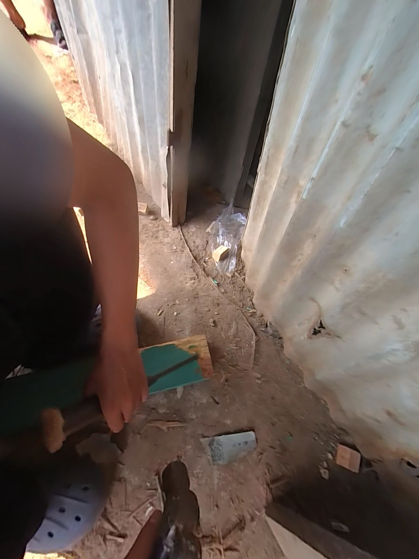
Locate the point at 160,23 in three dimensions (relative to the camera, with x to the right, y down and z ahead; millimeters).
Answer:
(-80, -418, 363)

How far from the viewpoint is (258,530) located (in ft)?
1.30

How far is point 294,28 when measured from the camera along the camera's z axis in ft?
0.97

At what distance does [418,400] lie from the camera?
0.29 meters

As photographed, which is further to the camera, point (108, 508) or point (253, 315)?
point (253, 315)

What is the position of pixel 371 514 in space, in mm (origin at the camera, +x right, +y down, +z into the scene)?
(283, 410, 388)

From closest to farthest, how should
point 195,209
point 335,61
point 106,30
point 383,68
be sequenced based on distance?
point 383,68
point 335,61
point 106,30
point 195,209

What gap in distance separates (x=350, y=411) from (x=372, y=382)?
105 millimetres

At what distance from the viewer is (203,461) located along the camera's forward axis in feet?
1.43

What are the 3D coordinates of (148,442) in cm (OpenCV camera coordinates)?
(-12.4, 33.0, 45.0)

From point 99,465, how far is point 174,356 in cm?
23.7

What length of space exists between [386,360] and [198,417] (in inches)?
14.35

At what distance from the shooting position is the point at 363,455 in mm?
427

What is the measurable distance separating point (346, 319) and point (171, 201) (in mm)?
535

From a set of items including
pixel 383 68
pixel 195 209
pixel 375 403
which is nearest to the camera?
pixel 383 68

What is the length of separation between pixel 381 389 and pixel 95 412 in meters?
0.43

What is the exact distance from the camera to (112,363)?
0.31 metres

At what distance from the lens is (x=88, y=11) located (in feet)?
2.11

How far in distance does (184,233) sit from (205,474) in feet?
1.99

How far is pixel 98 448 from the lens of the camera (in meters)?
0.43

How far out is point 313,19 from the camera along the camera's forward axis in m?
0.26

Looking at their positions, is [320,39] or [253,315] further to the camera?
[253,315]

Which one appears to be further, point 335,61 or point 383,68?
point 335,61
